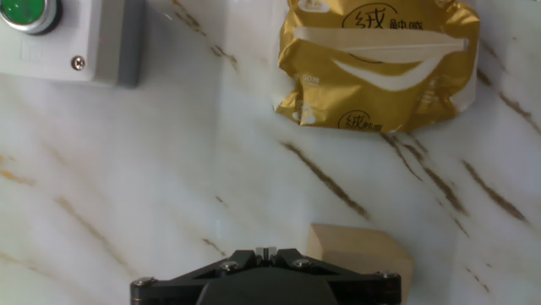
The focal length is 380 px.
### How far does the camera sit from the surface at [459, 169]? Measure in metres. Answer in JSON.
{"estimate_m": 0.298}

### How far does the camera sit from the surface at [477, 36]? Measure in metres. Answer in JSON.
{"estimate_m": 0.241}

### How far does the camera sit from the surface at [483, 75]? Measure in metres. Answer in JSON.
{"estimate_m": 0.292}

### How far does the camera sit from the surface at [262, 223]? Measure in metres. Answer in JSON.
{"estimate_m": 0.296}

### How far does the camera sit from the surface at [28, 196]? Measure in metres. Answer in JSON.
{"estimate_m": 0.289}

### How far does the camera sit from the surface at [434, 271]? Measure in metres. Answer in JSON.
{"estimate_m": 0.303}

